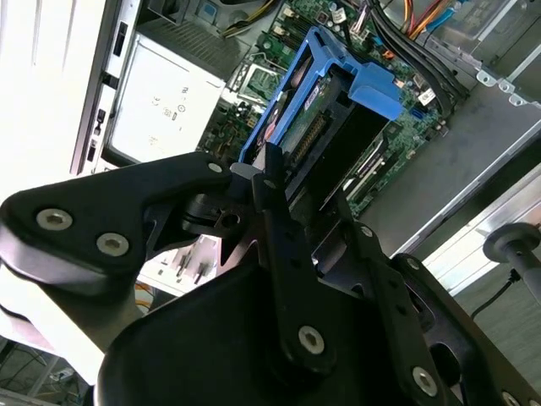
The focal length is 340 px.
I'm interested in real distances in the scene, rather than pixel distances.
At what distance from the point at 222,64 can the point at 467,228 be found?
0.457 metres

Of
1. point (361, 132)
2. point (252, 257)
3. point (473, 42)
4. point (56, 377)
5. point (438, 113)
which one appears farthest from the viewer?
point (56, 377)

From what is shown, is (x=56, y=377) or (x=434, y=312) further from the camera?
(x=56, y=377)

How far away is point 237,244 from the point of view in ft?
0.367

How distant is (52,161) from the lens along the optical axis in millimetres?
531

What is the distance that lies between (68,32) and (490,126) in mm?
502

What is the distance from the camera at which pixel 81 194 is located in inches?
2.97

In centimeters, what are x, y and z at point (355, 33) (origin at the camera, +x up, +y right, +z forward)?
(17.7, 9.1, 35.1)

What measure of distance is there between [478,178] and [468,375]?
0.255 m

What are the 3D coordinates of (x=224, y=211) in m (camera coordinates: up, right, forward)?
(-0.003, -0.015, 0.111)

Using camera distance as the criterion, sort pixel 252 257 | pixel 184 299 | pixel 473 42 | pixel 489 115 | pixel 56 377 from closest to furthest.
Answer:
1. pixel 184 299
2. pixel 252 257
3. pixel 473 42
4. pixel 489 115
5. pixel 56 377

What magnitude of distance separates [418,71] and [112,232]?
0.335 meters

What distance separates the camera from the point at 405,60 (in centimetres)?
32.5

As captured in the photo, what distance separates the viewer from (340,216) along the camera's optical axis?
0.132 m

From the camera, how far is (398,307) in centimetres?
8.7

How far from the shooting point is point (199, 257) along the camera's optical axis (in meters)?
0.613

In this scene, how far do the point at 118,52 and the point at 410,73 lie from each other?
1.025ft

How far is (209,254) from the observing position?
60.7 centimetres

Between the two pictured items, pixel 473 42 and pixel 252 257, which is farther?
pixel 473 42

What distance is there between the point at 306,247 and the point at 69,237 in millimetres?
56

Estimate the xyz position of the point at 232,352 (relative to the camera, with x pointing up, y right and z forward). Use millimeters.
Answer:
(-29, -7, 63)

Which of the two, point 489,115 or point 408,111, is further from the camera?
point 408,111

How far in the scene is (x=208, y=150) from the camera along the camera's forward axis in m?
0.471
